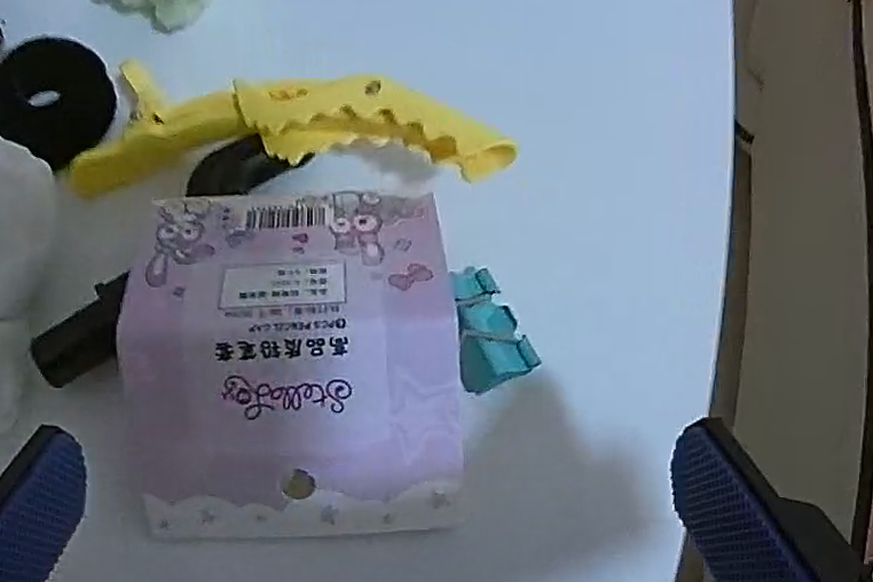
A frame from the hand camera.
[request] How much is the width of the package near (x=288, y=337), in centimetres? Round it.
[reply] 6 centimetres
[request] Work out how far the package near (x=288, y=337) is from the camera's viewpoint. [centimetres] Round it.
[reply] 13 centimetres
